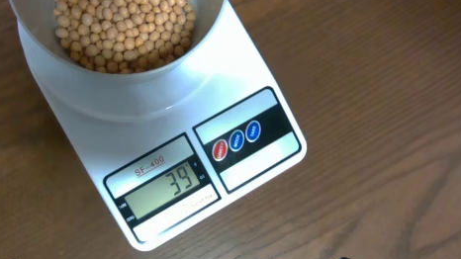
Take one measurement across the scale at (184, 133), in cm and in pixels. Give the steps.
True size ≈ 15.1 cm
Opposite edges: (65, 131), (245, 29)
Size in the image = √((245 − 65)² + (131 − 29)²) = 207 px
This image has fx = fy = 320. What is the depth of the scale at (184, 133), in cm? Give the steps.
Depth = focal length × true size ÷ size in the image = 320 × 15.1 ÷ 207 = 23.3 cm
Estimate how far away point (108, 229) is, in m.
0.242
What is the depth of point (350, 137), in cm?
26.4
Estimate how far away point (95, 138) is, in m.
0.223
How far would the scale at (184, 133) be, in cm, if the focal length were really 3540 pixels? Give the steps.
Depth = focal length × true size ÷ size in the image = 3540 × 15.1 ÷ 207 = 258.2 cm
